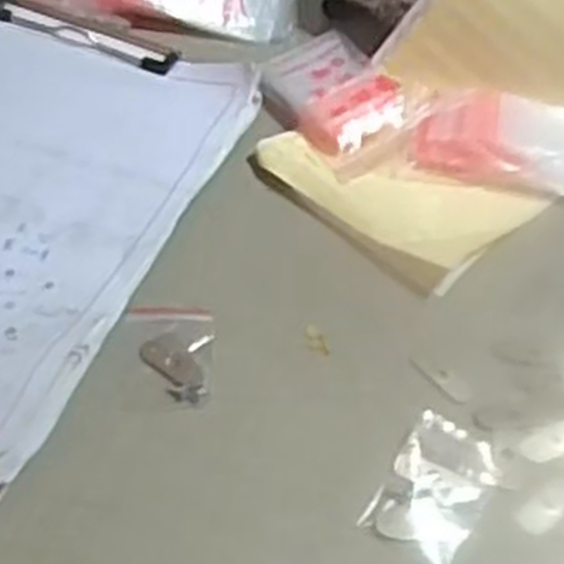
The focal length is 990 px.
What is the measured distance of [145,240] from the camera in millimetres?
458

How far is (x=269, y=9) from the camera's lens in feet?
1.942

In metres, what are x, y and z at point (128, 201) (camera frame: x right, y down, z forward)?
(-0.073, -0.038, 0.471)

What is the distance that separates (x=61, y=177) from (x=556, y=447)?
25.6cm

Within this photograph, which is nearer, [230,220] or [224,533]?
[224,533]

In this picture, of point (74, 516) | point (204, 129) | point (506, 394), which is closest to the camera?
point (74, 516)

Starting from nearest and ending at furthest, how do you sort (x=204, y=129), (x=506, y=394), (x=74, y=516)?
1. (x=74, y=516)
2. (x=506, y=394)
3. (x=204, y=129)

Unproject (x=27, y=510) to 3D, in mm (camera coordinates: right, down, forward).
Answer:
(-98, 88, 370)

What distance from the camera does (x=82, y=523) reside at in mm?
371

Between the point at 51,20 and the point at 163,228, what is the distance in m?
0.171

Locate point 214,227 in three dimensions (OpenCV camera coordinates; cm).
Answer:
(-3.3, -2.6, 48.4)

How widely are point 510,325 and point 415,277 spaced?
0.048 m

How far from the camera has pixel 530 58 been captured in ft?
1.815

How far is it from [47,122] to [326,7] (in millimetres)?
199

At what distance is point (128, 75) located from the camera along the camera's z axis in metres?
0.533

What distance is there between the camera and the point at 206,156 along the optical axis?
501mm

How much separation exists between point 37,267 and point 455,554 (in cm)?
21.4

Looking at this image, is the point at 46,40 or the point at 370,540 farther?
the point at 46,40

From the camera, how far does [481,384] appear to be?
0.446m

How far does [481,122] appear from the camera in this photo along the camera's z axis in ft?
1.752

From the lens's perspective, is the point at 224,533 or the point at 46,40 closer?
the point at 224,533

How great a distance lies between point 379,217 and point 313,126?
0.208 feet

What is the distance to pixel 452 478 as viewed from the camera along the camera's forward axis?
404 mm
